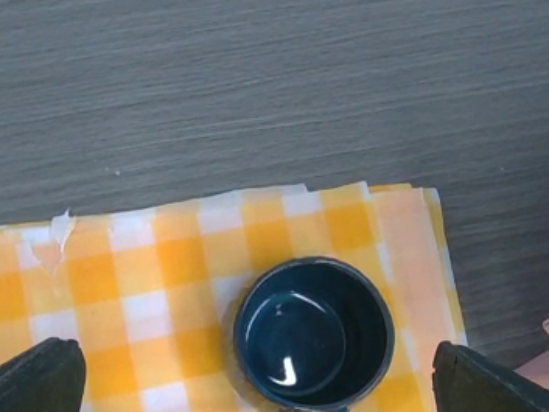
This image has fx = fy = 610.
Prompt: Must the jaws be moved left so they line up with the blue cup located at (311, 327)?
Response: No.

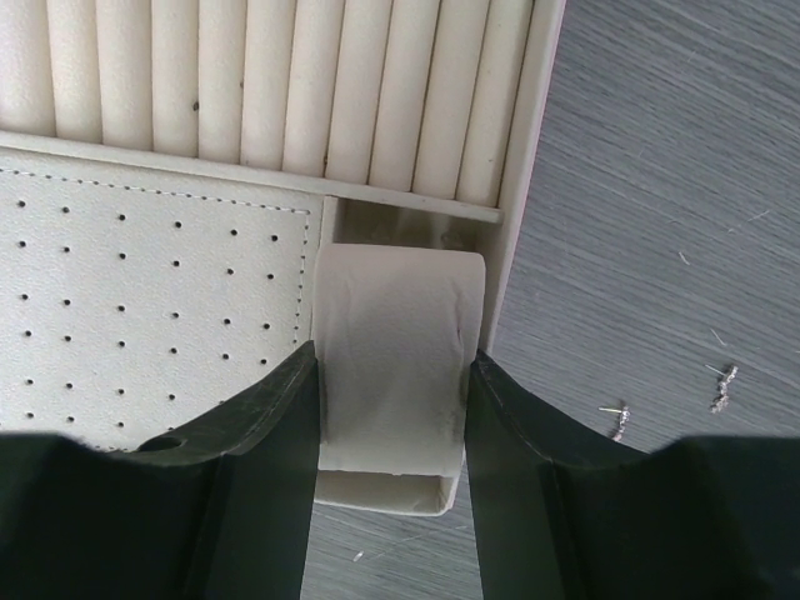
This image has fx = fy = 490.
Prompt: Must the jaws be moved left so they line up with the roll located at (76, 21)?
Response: Yes.

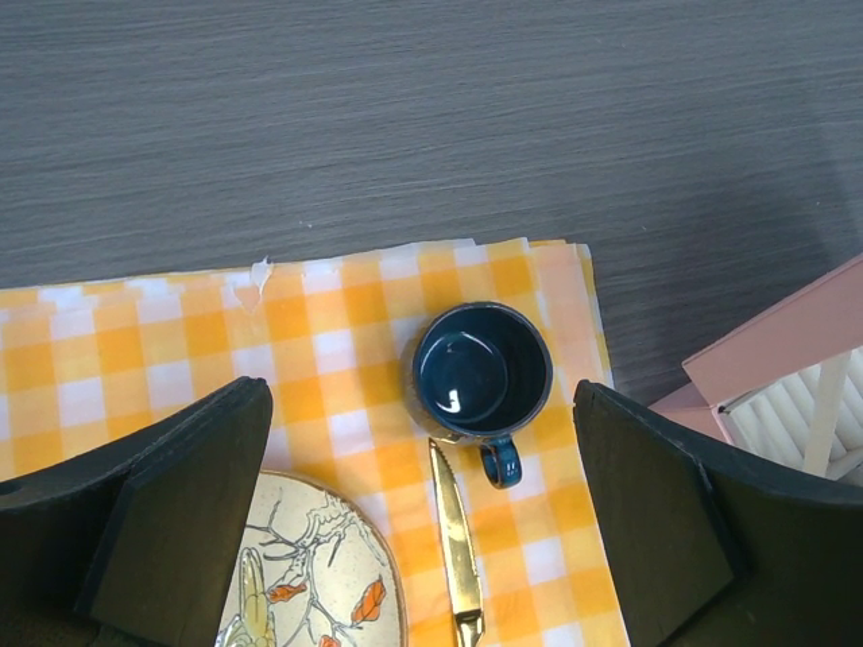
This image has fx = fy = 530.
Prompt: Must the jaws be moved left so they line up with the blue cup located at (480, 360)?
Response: No.

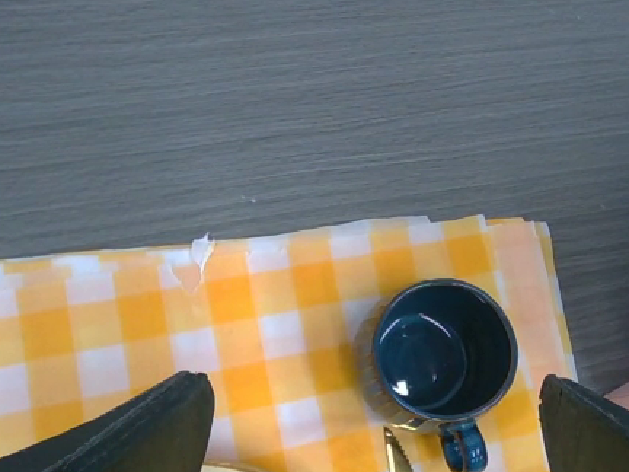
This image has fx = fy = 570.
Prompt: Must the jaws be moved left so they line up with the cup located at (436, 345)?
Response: No.

